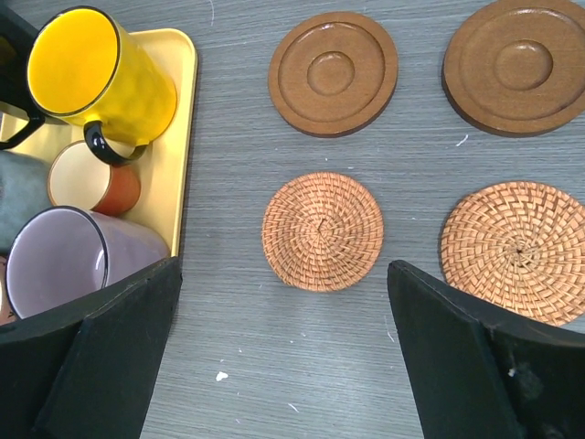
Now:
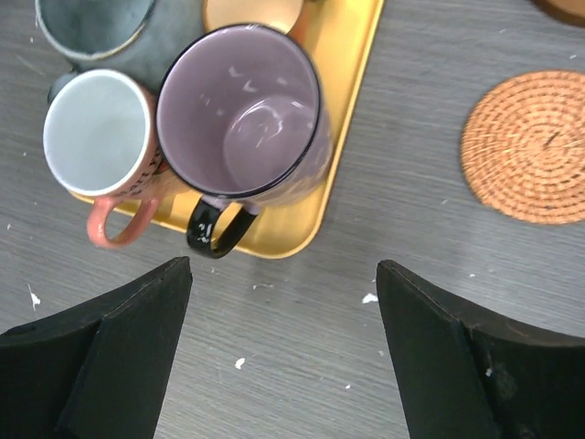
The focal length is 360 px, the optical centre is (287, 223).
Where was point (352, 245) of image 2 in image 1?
[201, 334]
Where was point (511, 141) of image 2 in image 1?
[294, 231]
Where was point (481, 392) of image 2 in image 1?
on the gripper
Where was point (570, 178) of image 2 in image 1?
[340, 252]
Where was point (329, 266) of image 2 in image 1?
[188, 355]
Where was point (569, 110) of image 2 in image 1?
[328, 200]
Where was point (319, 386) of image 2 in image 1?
out of view
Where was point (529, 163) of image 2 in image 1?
[310, 245]
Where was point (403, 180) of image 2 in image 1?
[228, 275]
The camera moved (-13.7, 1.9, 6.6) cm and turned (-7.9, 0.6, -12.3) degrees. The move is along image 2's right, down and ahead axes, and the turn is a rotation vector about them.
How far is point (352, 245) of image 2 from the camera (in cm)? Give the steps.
In image 1: (201, 334)
Lens distortion: small
Corrected for the turn = (201, 334) rotated by (7.9, -0.6, 12.3) degrees = (184, 262)
Shift in x = 184 − 352 = -168 px
Pixels from centre = 184 − 287 = -103 px
Depth = (focal length × move right − pixels from centre × move ahead) / shift = (360 × (-13.7) − (-103) × 6.6) / (-168) = (-4932 − (-679.8)) / (-168) = -4252.2 / (-168) = 25.3 cm
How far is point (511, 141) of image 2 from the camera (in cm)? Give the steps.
In image 1: (294, 231)
Lens distortion: small
Corrected for the turn = (294, 231) rotated by (7.9, -0.6, 12.3) degrees = (294, 182)
Shift in x = 294 − 511 = -217 px
Pixels from centre = 294 − 287 = 7 px
Depth = (focal length × move right − pixels from centre × move ahead) / shift = (360 × (-13.7) − 7 × 6.6) / (-217) = (-4932 − 46.2) / (-217) = -4978.2 / (-217) = 22.9 cm
